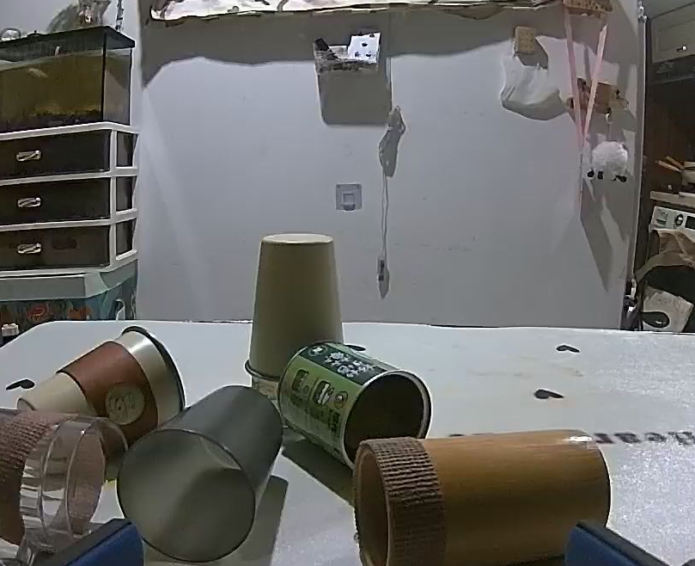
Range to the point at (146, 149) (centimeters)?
Approximately 132.4 centimeters.
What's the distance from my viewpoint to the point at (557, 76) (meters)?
Approximately 1.294 meters.
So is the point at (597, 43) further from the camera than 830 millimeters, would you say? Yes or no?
Yes.
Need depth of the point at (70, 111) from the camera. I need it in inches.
Approximately 44.4 inches.
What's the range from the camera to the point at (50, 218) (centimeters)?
Approximately 112.7 centimeters.
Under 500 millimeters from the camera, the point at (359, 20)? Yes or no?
No.
